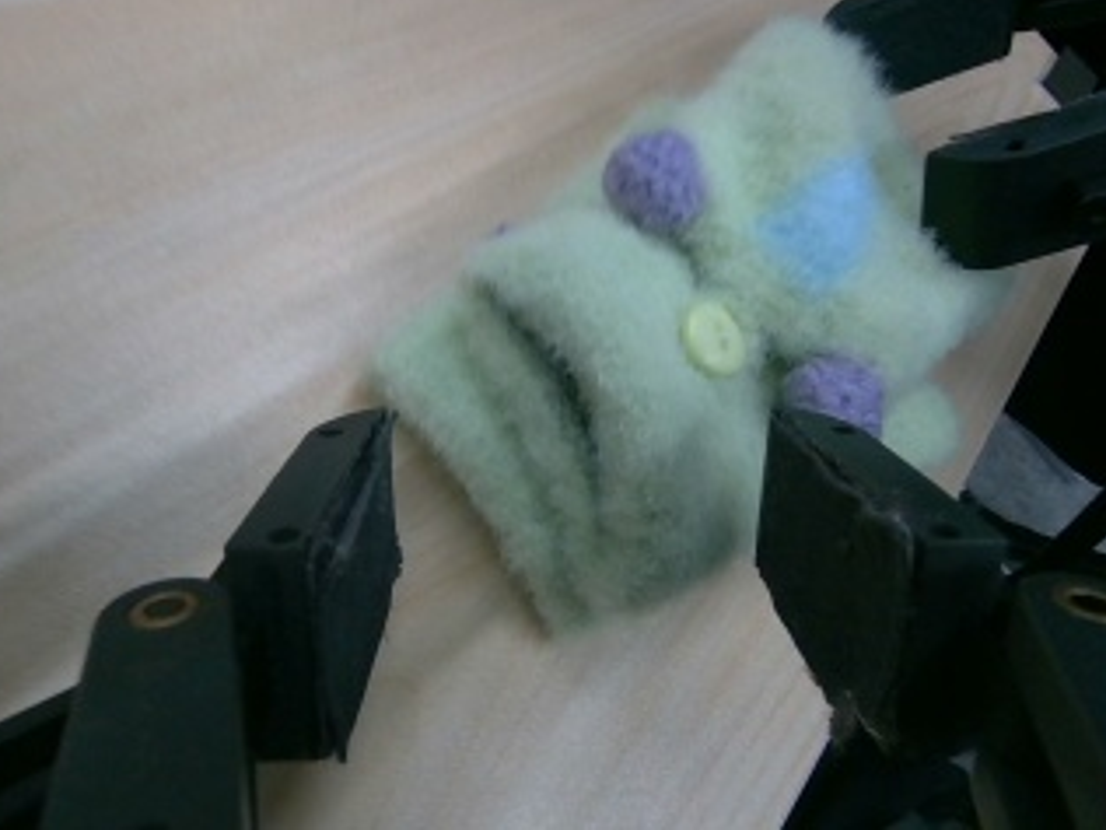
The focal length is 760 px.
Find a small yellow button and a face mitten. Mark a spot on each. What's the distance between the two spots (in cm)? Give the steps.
Small yellow button: at (708, 327), depth ≈ 11.3 cm
Face mitten: at (726, 278), depth ≈ 11.7 cm
Difference across the image ≈ 0.9 cm
Depth difference = 11.7 − 11.3 = 0.4 cm
Total distance = √(difference across the image² + depth difference²) = √(0.9² + 0.4²) = 1.0 cm
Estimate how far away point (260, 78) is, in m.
0.143
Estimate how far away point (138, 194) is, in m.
0.123
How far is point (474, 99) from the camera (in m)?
0.165
